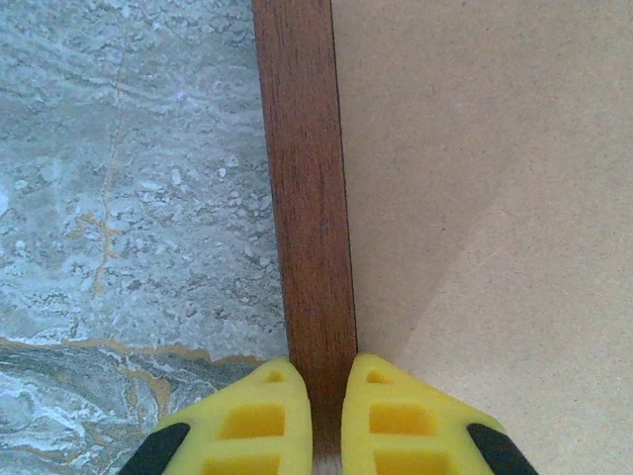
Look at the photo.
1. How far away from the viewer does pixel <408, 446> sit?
5.7 cm.
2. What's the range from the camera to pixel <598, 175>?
9.9 cm.
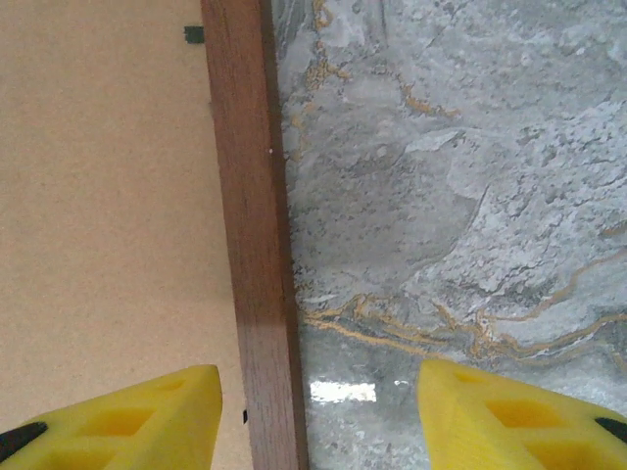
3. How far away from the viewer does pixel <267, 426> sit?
12.1 cm.
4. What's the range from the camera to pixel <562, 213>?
10.8 cm.
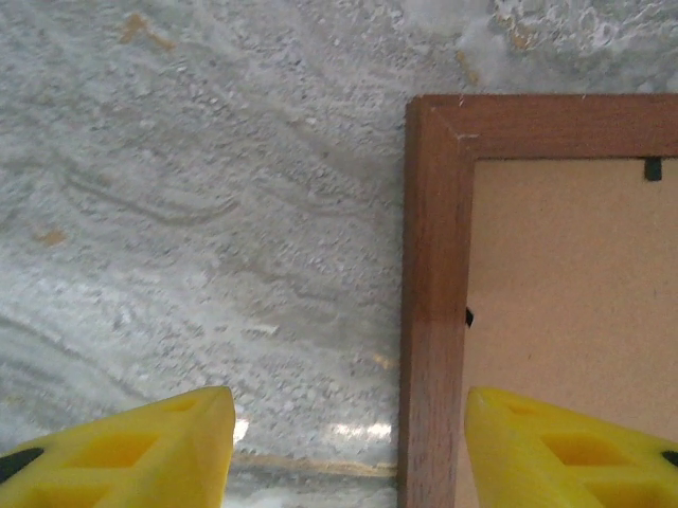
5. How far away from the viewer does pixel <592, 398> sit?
13.7 cm.
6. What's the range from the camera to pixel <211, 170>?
11.6 cm.
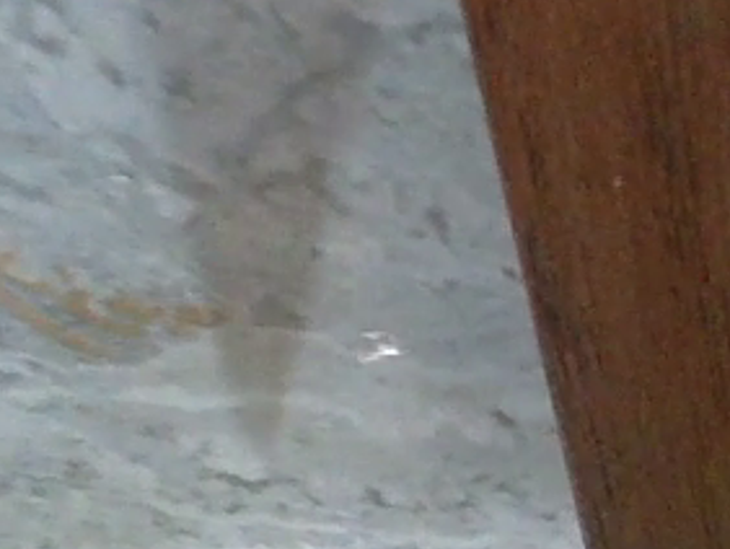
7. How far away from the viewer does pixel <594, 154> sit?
6.8 cm.
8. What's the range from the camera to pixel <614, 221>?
7.0 cm.
